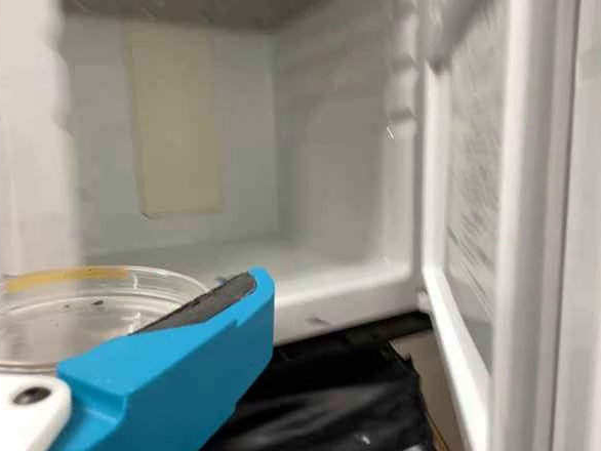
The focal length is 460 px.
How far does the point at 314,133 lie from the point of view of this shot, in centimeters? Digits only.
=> 52
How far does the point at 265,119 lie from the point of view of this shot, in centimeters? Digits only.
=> 57
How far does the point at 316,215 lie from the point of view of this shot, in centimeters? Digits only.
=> 53
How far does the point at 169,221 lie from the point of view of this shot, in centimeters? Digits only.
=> 54
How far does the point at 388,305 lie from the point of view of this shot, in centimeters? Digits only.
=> 40
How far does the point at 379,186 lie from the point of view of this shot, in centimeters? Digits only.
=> 44
